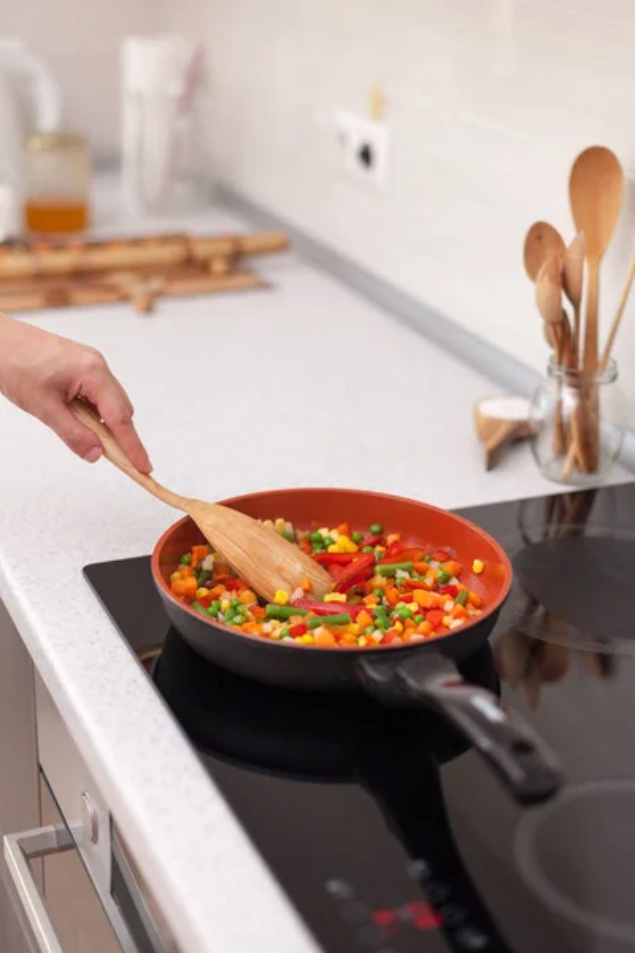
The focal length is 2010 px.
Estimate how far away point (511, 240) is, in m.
2.043
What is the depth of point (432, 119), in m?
2.175
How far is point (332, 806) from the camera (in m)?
1.327
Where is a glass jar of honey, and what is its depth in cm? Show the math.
Location: (56, 183)
Endpoints: (54, 234), (56, 132)
Size in the image = √((56 − 54)² + (234 − 132)²) = 102 px
True size ≈ 13.0 cm
Distance = focal length × true size / size in the image = 2010 × 13.0 / 102 = 256.2 cm
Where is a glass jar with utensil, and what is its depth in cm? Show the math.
Location: (578, 423)
Endpoints: (572, 485), (584, 372)
Size in the image = √((584 − 572)² + (485 − 372)²) = 114 px
True size ≈ 10.1 cm
Distance = focal length × true size / size in the image = 2010 × 10.1 / 114 = 178.1 cm
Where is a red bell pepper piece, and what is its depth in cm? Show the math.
Location: (329, 607)
Endpoints: (292, 604), (362, 610)
Size in the image = √((362 − 292)² + (610 − 604)²) = 70 px
True size ≈ 5.1 cm
Distance = focal length × true size / size in the image = 2010 × 5.1 / 70 = 146.4 cm
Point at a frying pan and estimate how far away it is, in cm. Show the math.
Location: (378, 664)
Endpoints: (181, 521), (559, 772)
Size in the image = √((559 − 181)² + (772 − 521)²) = 454 px
True size ≈ 31.1 cm
Distance = focal length × true size / size in the image = 2010 × 31.1 / 454 = 137.7 cm
